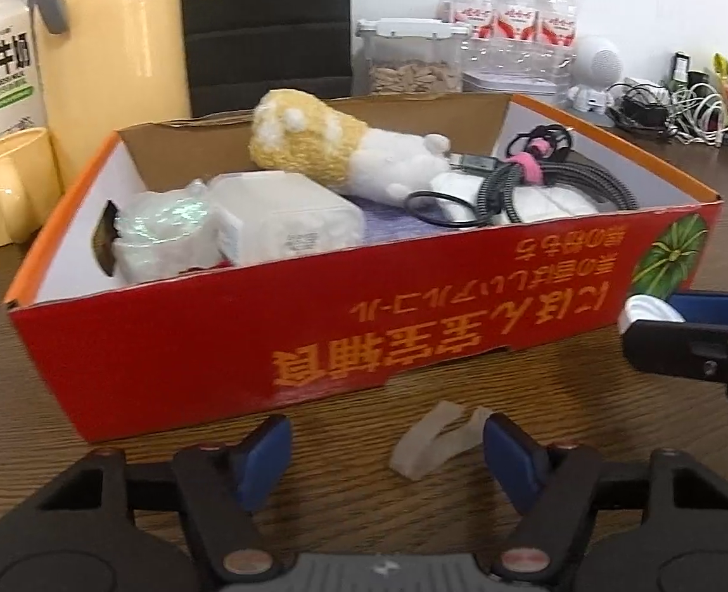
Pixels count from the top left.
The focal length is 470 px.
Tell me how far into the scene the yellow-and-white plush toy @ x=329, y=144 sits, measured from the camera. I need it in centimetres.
~27.9 centimetres
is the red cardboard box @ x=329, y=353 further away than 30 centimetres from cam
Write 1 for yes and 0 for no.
0
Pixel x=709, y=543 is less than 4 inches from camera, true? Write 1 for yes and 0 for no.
1
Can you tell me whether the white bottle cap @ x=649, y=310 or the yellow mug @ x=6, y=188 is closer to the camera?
the white bottle cap
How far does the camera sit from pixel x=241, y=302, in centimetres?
~14.5 centimetres
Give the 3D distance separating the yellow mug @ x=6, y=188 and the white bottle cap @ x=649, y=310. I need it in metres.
~0.393 metres
